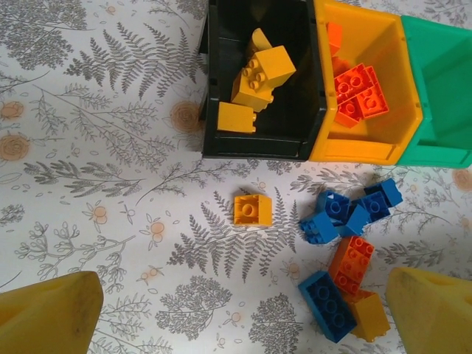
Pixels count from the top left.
To reach the green bin located at (x=442, y=155), the yellow-orange brick located at (x=369, y=317) would have to move horizontally in the image, toward the right.
To reach the lone yellow brick located at (x=251, y=210), the red-orange brick located at (x=351, y=263) would have to move horizontally in the image, toward the left.
Considering the black bin located at (x=254, y=147) and the orange bin located at (x=358, y=151), the object farther from the gripper's fingertips is the orange bin.
To line up with the long blue brick located at (x=327, y=304), the gripper should sidestep right.
